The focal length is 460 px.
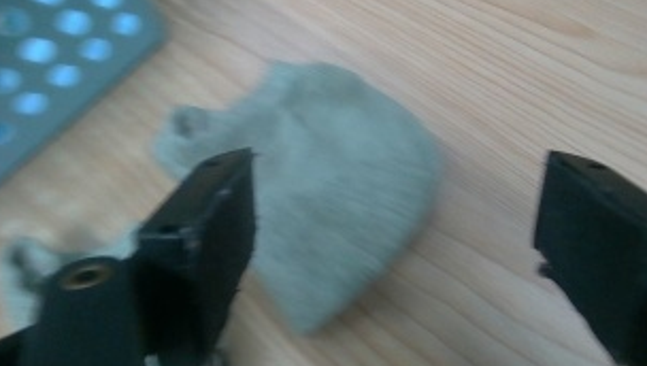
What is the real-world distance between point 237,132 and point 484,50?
0.358 feet

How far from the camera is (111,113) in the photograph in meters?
0.19

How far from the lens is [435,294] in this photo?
15.7 centimetres

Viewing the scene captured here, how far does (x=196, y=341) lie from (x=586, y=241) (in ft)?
0.22

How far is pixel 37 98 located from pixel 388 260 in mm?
139

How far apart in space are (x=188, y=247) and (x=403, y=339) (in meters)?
0.10

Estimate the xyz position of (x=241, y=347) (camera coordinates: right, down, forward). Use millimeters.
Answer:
(-26, 54, 156)

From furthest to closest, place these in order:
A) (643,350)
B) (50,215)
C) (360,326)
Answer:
(50,215)
(360,326)
(643,350)

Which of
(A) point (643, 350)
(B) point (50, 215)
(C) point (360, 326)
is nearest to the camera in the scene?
(A) point (643, 350)

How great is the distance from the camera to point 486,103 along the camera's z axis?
0.18m

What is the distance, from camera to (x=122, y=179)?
0.597 feet

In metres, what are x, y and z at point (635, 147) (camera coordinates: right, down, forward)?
(0.121, -0.014, 0.171)

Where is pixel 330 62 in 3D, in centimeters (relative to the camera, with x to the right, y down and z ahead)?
(0.4, -5.1, 19.5)

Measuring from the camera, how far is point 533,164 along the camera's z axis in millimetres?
172

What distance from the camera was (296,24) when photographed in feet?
0.67

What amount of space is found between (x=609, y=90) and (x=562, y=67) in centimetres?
2.1

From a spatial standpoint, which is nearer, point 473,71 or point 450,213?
point 450,213

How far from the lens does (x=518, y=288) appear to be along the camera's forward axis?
0.16 m

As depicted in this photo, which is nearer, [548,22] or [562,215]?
[562,215]

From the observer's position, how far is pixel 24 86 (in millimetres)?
164

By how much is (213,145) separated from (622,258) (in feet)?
0.47

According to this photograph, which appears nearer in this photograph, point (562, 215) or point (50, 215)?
point (562, 215)

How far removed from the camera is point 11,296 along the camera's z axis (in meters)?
0.13
